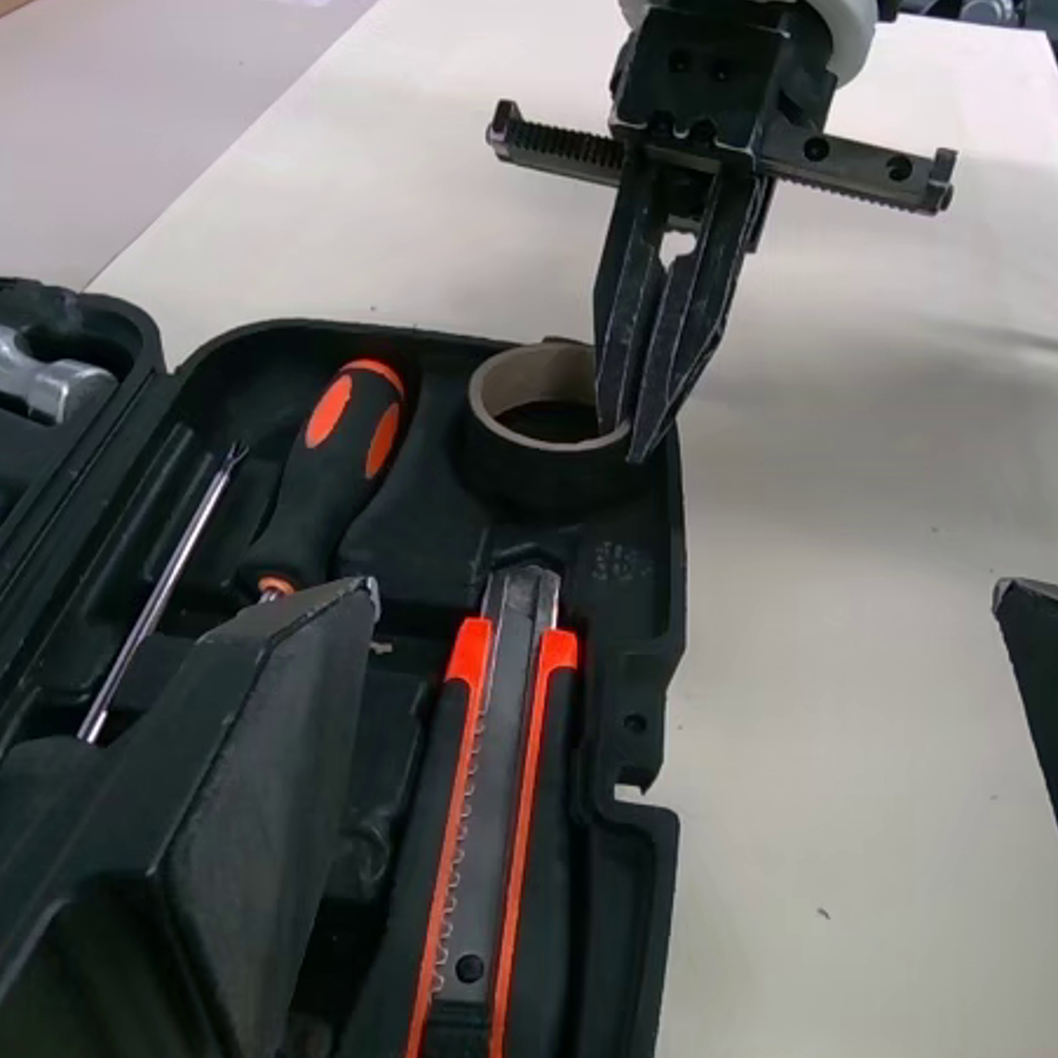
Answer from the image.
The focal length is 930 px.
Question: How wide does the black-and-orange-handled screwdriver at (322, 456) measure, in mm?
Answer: Around 23 millimeters.

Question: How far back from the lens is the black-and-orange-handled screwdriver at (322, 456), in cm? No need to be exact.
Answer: Around 24 centimeters.

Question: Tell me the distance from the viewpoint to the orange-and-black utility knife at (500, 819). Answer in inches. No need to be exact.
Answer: Around 8 inches.

